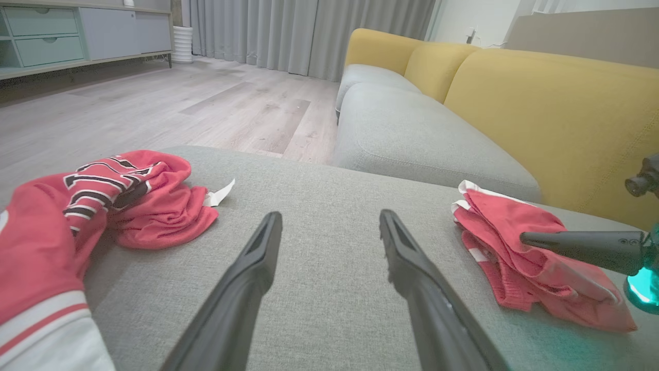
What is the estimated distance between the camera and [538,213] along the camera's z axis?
292 millimetres

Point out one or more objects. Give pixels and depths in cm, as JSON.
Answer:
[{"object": "crumpled jersey", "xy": [144, 206], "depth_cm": 23.0}]

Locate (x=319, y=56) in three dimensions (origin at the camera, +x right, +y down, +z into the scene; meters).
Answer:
(-0.132, -1.930, 3.441)

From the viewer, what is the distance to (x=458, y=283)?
0.842 ft

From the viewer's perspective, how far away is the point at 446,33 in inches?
98.94

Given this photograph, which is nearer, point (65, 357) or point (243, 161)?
point (65, 357)

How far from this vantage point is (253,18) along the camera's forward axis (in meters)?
3.23

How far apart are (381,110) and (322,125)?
93.1 centimetres

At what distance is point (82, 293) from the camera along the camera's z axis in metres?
0.15

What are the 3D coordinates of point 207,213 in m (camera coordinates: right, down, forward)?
(-0.131, 0.018, 0.268)

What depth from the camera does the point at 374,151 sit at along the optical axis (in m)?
0.67

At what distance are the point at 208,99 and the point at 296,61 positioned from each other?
6.645 feet

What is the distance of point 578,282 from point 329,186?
294mm

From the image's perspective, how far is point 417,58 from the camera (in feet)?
7.46

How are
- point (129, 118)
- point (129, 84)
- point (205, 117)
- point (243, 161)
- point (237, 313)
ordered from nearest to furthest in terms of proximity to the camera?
point (237, 313) < point (243, 161) < point (129, 118) < point (205, 117) < point (129, 84)

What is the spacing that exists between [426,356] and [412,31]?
4000 millimetres

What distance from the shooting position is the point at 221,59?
11.501ft

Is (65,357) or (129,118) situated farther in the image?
(129,118)
